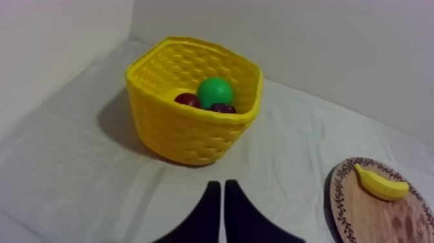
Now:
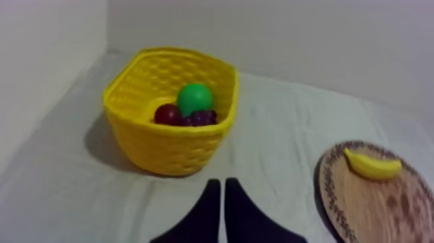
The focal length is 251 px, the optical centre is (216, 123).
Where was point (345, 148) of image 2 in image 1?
[355, 164]
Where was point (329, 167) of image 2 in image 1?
[339, 179]
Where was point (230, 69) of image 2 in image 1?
[254, 68]
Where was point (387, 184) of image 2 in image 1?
[393, 205]
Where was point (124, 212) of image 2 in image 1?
[129, 193]
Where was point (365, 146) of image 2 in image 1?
[375, 164]
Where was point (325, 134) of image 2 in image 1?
[337, 148]
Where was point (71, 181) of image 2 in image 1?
[77, 155]
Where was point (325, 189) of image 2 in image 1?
[335, 200]
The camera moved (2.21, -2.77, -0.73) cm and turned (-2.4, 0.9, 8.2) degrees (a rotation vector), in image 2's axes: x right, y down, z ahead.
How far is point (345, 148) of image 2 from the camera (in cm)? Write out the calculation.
Match in image 1: (355, 164)
Lens distortion: too large to triangulate
Depth ≈ 44.5 cm
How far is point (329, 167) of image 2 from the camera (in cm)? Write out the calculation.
Match in image 1: (339, 179)
Lens distortion: too large to triangulate
Depth ≈ 40.7 cm
